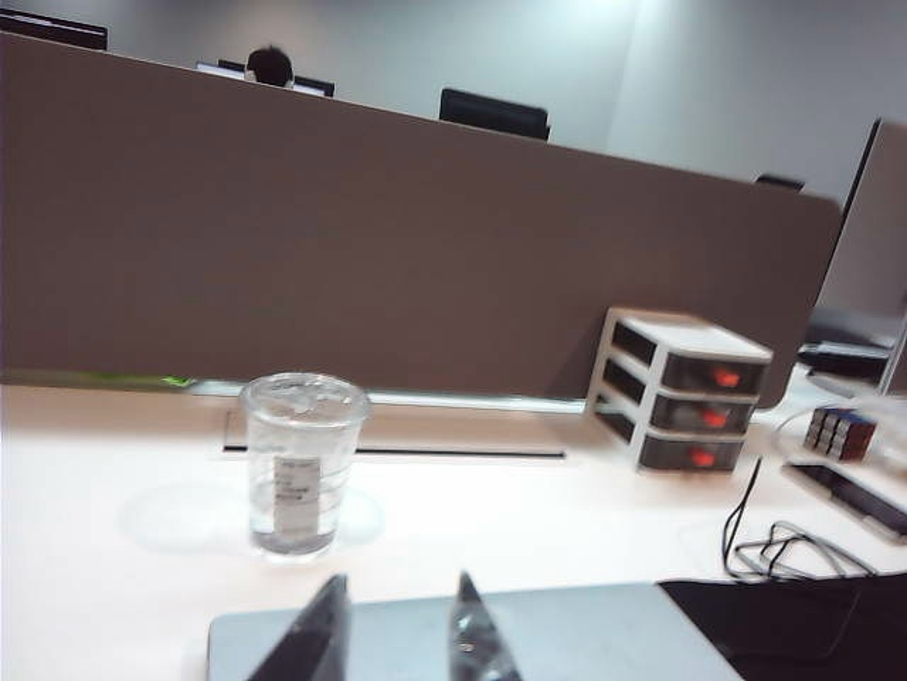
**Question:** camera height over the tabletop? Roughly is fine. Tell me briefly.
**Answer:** It's 31cm up.

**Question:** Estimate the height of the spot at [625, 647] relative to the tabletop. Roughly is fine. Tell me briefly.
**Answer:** Its height is 2cm.

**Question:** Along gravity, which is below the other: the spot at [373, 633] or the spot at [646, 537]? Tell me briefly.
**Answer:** The spot at [646, 537] is lower.

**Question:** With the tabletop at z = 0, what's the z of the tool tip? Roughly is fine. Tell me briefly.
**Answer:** The drop is 25cm.

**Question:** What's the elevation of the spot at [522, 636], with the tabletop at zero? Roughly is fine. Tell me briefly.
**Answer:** Its height is 2cm.

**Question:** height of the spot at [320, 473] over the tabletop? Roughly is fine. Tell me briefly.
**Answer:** Its height is 8cm.

